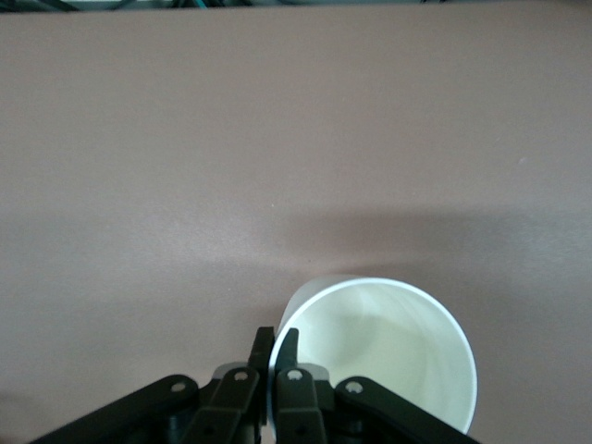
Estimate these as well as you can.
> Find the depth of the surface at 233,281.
It's about 25.4 centimetres away.
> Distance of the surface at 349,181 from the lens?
Roughly 25.2 centimetres from the viewpoint.
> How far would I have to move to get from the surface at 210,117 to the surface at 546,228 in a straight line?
That's roughly 24.8 centimetres.
